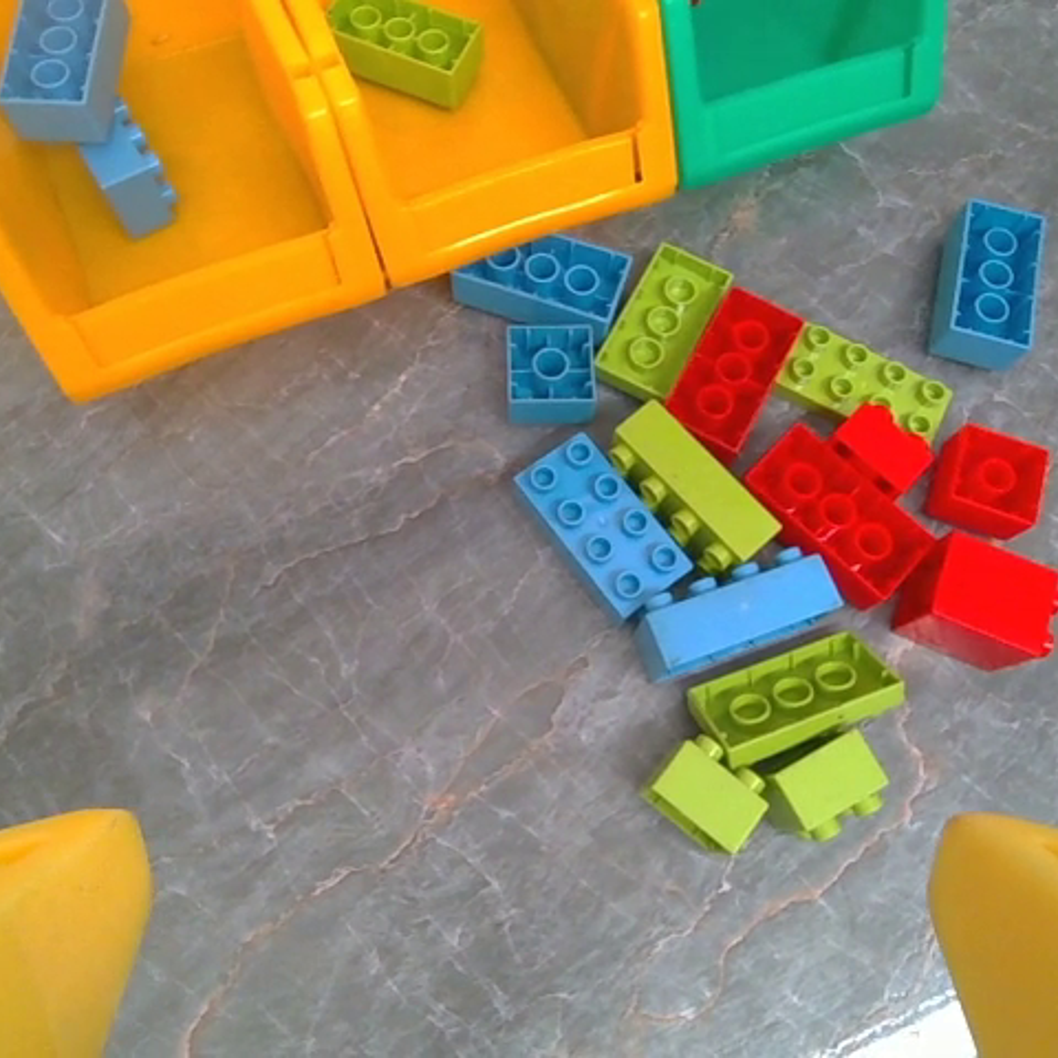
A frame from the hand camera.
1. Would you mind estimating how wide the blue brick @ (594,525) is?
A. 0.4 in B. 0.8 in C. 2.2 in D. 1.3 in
D. 1.3 in
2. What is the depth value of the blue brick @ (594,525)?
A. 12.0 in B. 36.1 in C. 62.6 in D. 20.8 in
A. 12.0 in
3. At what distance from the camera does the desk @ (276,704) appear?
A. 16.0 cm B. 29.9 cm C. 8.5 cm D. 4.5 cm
B. 29.9 cm
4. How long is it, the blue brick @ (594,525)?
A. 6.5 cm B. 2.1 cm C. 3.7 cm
A. 6.5 cm
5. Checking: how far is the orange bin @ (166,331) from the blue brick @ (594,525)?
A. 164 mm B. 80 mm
A. 164 mm
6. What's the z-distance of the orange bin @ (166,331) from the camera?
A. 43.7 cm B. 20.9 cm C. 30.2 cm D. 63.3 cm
C. 30.2 cm
